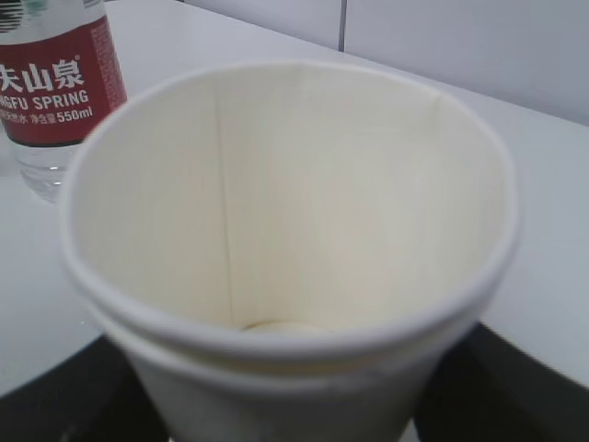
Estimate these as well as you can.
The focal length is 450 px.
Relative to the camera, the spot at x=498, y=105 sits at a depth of 0.348 metres.
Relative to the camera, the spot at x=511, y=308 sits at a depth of 0.184 metres.
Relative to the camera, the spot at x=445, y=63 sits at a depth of 0.390 metres.
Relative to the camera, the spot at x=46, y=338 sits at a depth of 0.177 metres.
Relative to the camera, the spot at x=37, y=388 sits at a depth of 0.069 metres.
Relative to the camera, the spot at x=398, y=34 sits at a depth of 0.412 metres.
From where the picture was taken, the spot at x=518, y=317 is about 0.180 metres away.
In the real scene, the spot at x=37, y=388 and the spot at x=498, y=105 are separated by 0.355 metres, point to point.
